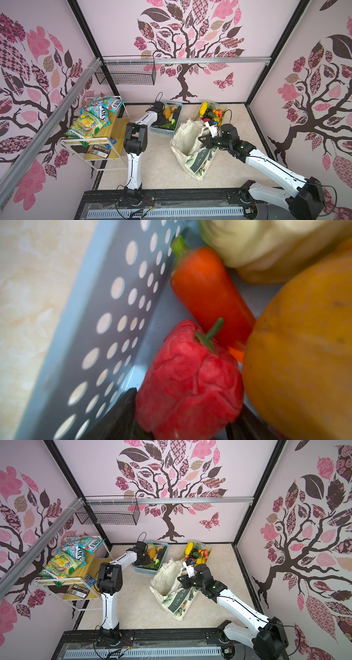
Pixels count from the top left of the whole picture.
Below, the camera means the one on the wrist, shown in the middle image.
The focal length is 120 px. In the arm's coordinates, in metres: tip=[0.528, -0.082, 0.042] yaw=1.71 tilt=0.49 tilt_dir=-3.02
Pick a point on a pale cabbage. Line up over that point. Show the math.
Pale cabbage: pixel (257, 243)
Spot straight below the gripper: (177, 395)
Error right in the image ≈ 0.042 m
Error up in the image ≈ 0.090 m
Image right, in the arm's axes = (cos(yaw), sin(yaw)) = (cos(1.71), sin(1.71)) = (-0.139, 0.990)
Image up, in the arm's axes = (-sin(yaw), cos(yaw)) = (-0.990, -0.139)
Move = error right * image right + error up * image up = 0.042 * (-0.139, 0.990) + 0.090 * (-0.990, -0.139) = (-0.095, 0.029) m
New position = tip + move = (0.528, -0.082) + (-0.095, 0.029) = (0.433, -0.053) m
Distance to move = sqrt((-0.095)^2 + 0.029^2) = 0.099 m
Lined up before moving (within 0.02 m)? 0.099 >= 0.02, so no
